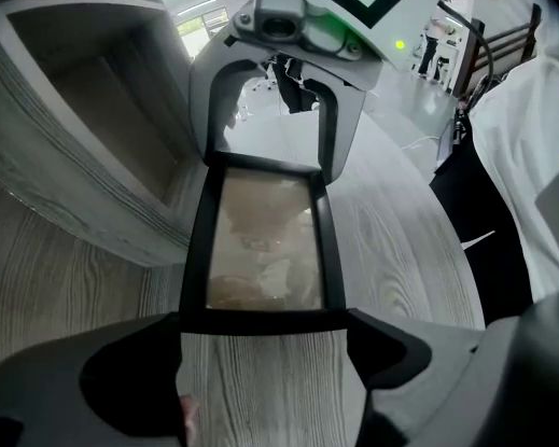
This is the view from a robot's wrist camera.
Depth check: is the spot at pixel column 279, row 255 in front of the spot at pixel column 294, row 340 from the camera's point of view?
(A) No
(B) Yes
Answer: (B) Yes
Depth check: is the spot at pixel column 168, row 189 in front of the spot at pixel column 320, row 242 from the camera's point of view?
(A) Yes
(B) No
Answer: (B) No
Checking: how far is the spot at pixel column 318, row 340 from my camera right now?
(A) 52.5 cm
(B) 26.6 cm
(C) 13.5 cm
(D) 103.4 cm
Answer: (C) 13.5 cm
Answer this for the image: the spot at pixel column 322, row 278 closer to the camera than the spot at pixel column 365, row 301?
(A) No
(B) Yes
Answer: (B) Yes
Can you measure the spot at pixel column 279, row 255 to the spot at pixel column 322, row 278?
(A) 5.3 cm
(B) 3.7 cm
Answer: (B) 3.7 cm
